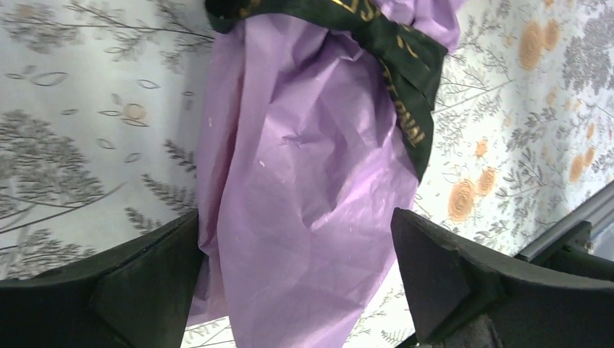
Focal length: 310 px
From this vantage point, how far off is the point at (389, 316)?
~267 mm
How far does the point at (76, 74) lie from the point of view of this shot?
~130 mm
Next: the point at (490, 194) or the point at (552, 273), which is closer to the camera?
The point at (552, 273)
